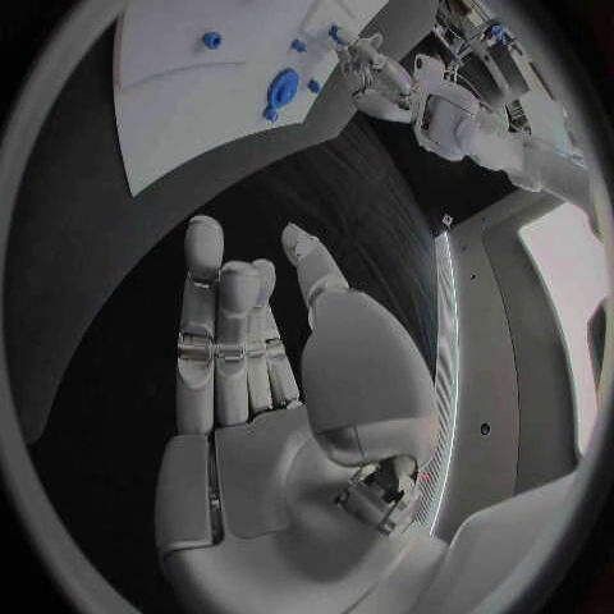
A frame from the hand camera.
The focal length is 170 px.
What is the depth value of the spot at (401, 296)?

approx. 1.073 m

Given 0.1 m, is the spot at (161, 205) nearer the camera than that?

no

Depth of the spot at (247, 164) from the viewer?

approx. 0.314 m

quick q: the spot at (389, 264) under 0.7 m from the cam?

no

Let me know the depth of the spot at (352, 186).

approx. 1.141 m

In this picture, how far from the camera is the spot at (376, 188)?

approx. 1.374 m

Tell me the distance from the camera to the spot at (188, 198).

approx. 0.235 m

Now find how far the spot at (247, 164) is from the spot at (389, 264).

approx. 1.070 m

